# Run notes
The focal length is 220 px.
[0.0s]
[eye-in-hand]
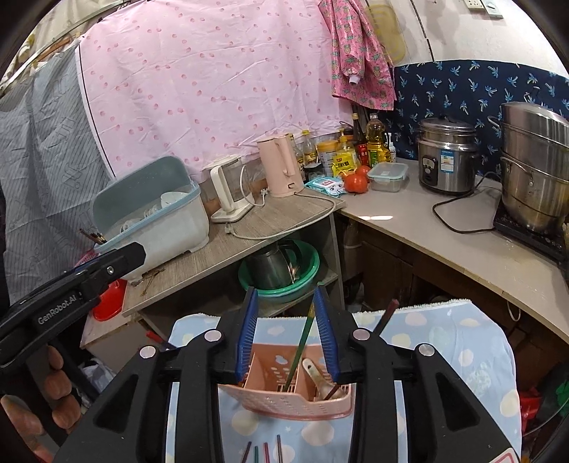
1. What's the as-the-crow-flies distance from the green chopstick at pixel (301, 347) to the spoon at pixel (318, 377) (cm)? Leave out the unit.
6.9
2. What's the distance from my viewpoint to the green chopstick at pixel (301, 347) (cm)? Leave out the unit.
23.4
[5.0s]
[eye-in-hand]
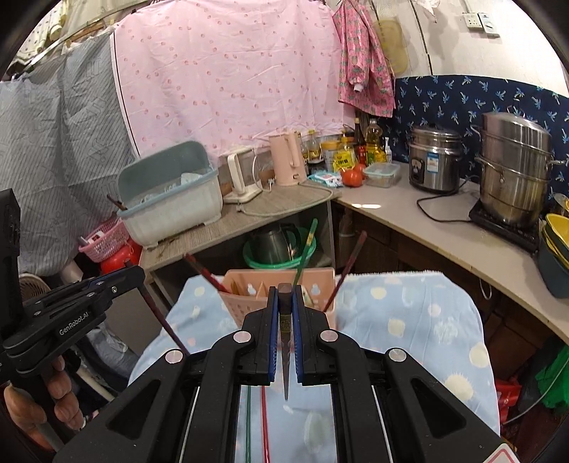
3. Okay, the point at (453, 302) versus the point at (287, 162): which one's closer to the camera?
point at (453, 302)
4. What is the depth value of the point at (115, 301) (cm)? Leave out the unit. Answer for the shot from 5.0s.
64.5
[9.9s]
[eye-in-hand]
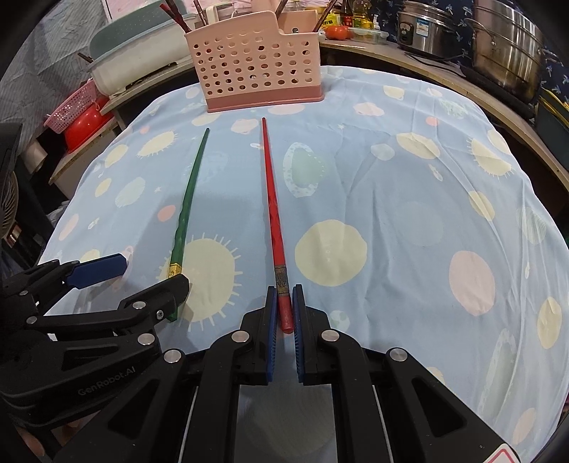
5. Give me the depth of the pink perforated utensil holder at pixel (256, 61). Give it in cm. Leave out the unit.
22.2
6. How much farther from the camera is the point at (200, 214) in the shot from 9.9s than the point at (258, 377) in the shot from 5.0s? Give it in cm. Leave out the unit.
10.9
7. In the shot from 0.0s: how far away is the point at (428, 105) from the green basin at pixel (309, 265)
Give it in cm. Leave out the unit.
92.5
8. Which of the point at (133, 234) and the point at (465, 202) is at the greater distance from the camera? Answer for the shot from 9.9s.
point at (133, 234)
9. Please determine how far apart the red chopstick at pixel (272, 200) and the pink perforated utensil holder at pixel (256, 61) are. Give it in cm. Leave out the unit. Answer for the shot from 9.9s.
21.7
